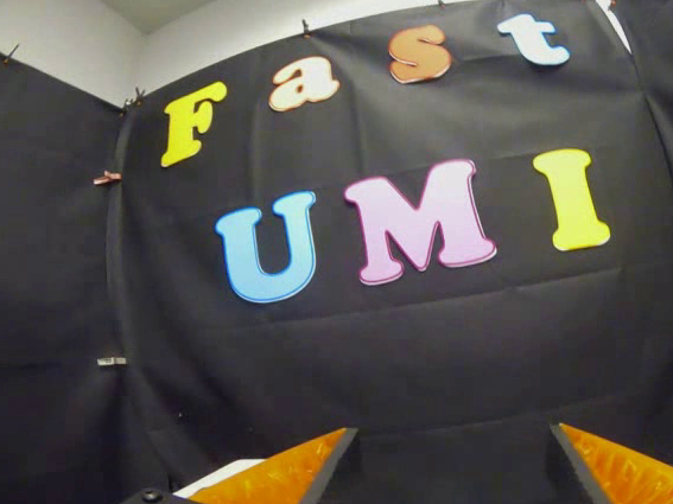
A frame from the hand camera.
> Find the distance between pixel (493, 6) and the camera. (in meters)
Close to 1.067 metres.
> Measure pixel (376, 241) to pixel (450, 339), straight line. (in meters)
I get 0.328 metres.
> Please tell me whether pixel (215, 178) or pixel (329, 280) is farther from the camera.
Pixel (215, 178) sits farther back.
> Distance of the booth wall at (423, 349) from the lens, in meters?
0.860 metres.
> Is the distance from the camera to pixel (178, 198) smaller than the distance from the camera to pixel (376, 241)? Answer yes or no.
No
